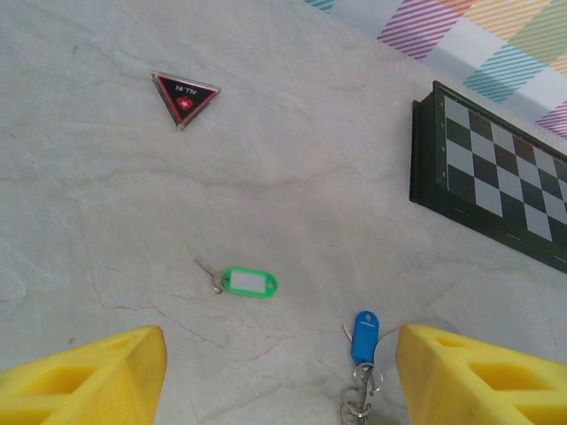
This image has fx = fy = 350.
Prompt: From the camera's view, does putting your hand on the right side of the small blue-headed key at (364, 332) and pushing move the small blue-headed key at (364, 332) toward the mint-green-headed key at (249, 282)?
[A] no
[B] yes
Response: B

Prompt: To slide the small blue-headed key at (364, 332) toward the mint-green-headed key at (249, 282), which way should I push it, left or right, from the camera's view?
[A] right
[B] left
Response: B

